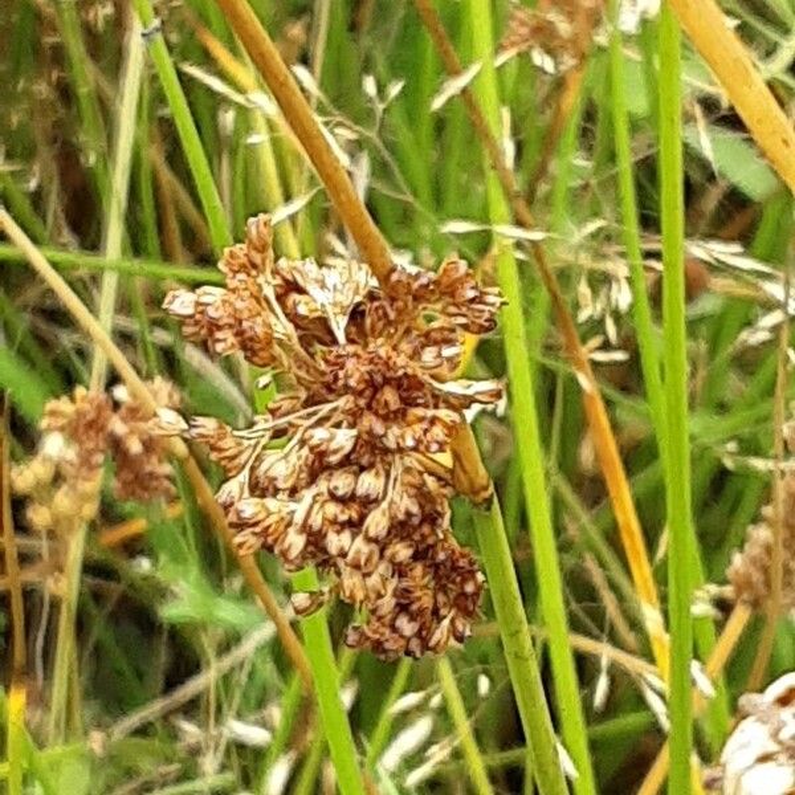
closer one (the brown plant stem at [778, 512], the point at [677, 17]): point at [677, 17]
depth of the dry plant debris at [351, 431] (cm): 20.3
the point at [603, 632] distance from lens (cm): 37.1
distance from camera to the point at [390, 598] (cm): 20.8
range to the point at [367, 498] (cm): 20.2
